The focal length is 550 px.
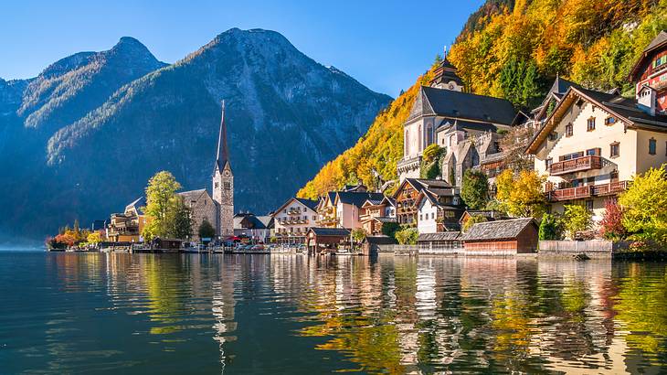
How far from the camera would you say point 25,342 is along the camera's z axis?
41.5 ft

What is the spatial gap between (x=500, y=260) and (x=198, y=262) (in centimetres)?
3237

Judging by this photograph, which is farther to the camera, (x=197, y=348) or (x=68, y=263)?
(x=68, y=263)

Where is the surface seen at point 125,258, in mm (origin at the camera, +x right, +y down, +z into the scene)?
(-29156, 9932, 76938)

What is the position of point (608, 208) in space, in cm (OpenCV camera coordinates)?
(2398, 180, 4791)

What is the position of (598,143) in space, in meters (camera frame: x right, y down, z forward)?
(25.81, -4.32, 53.53)

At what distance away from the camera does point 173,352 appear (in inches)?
437

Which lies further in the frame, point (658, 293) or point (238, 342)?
point (658, 293)

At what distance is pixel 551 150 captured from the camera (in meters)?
60.4

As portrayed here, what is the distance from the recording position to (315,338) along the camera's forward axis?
40.6 feet

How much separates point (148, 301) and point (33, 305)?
12.8ft

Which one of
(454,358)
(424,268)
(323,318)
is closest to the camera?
(454,358)

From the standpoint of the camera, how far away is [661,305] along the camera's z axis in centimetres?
1731

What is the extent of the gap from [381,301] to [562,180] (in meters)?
45.3

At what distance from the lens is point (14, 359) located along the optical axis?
10867 mm

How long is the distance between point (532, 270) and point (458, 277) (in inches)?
304

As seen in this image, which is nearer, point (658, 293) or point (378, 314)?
point (378, 314)

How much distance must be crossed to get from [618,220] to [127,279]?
128ft

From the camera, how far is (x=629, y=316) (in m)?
15.1

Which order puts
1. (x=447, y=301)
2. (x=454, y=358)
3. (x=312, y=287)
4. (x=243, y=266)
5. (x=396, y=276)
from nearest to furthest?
(x=454, y=358) < (x=447, y=301) < (x=312, y=287) < (x=396, y=276) < (x=243, y=266)

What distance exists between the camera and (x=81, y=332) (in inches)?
545

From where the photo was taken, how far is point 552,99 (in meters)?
77.1

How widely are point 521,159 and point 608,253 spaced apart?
3187 cm
